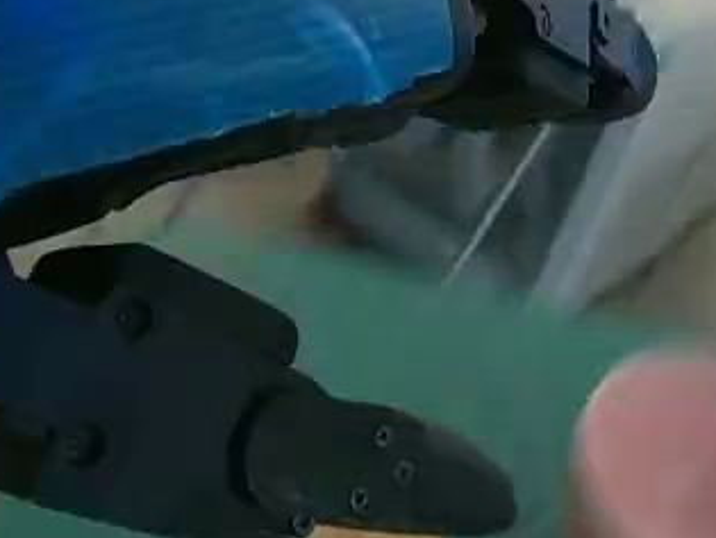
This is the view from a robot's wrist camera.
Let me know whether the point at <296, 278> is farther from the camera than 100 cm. No
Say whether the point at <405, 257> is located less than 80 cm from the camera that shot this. No
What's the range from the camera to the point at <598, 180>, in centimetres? 140.4 cm
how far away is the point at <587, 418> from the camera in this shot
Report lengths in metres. 0.360 m
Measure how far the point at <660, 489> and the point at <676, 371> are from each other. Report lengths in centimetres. 6.3 cm
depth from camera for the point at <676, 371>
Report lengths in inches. 16.3 in
